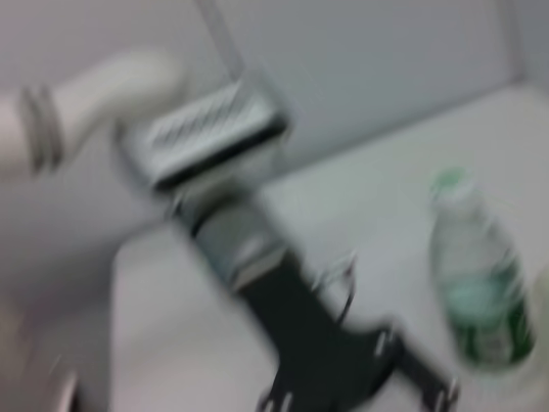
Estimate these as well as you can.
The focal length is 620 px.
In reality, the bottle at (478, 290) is 5.7 cm wide.
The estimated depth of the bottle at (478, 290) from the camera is 40.6 cm.
